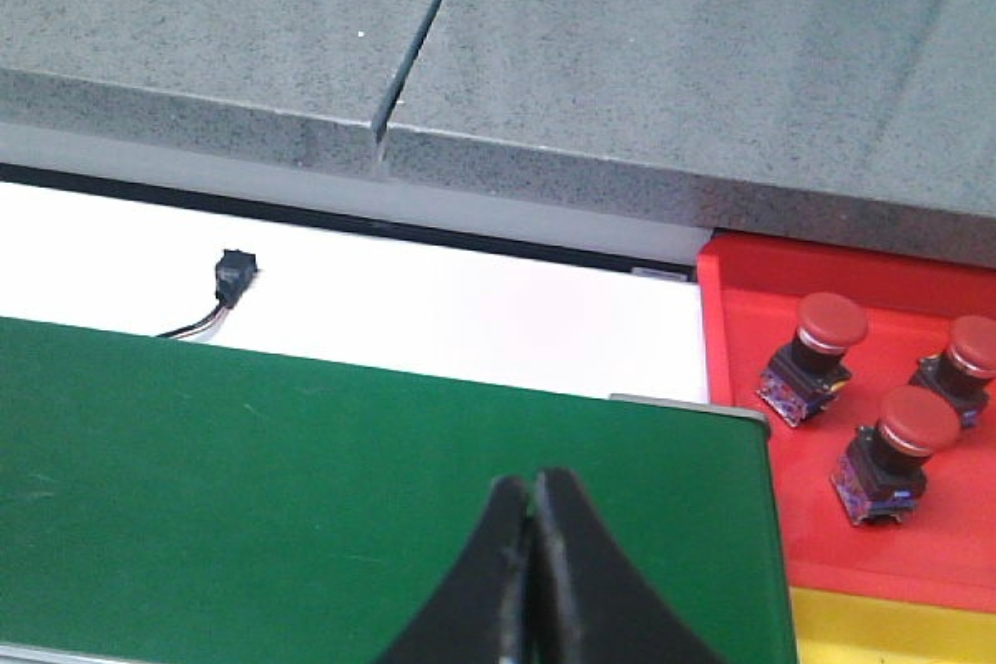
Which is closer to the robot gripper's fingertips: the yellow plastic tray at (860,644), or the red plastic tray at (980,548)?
the yellow plastic tray
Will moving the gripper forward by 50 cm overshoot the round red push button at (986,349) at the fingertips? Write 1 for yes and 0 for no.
1
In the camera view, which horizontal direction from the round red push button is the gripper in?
left
